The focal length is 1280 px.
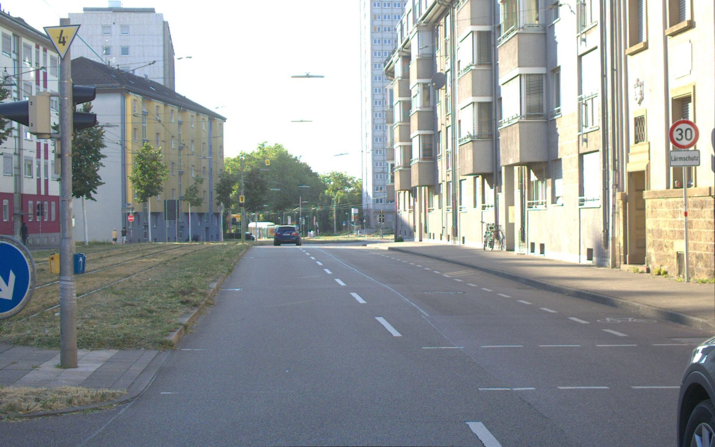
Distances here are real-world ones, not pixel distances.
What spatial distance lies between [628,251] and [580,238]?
196 inches

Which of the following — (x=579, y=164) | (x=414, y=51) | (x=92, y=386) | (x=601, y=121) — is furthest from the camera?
(x=414, y=51)

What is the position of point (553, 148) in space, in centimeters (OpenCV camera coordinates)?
(614, -218, 3951)

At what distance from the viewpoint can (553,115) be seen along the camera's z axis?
130ft

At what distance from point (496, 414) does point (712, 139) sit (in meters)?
16.1

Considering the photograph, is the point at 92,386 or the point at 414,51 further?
the point at 414,51

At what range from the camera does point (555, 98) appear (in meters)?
39.6

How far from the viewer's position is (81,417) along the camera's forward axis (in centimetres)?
995

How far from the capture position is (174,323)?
57.3 feet

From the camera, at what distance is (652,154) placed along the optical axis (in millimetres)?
29770

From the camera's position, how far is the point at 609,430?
9.41 metres

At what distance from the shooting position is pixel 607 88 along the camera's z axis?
33643 millimetres

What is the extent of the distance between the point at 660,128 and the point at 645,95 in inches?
53.1

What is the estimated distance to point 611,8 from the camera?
3253 centimetres

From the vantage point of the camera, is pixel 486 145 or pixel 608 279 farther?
pixel 486 145

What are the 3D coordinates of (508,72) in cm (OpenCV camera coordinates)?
(580, -554, 4837)

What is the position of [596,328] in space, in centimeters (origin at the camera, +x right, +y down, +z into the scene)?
(341, 153, 1799)

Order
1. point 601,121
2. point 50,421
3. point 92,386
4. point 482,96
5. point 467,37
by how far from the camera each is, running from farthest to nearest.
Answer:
1. point 467,37
2. point 482,96
3. point 601,121
4. point 92,386
5. point 50,421

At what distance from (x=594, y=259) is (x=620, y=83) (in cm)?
541

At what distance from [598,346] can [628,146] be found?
16756 millimetres

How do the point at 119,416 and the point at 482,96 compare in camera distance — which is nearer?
the point at 119,416

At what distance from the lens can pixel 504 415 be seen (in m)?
10.0

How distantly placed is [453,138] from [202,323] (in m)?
46.8
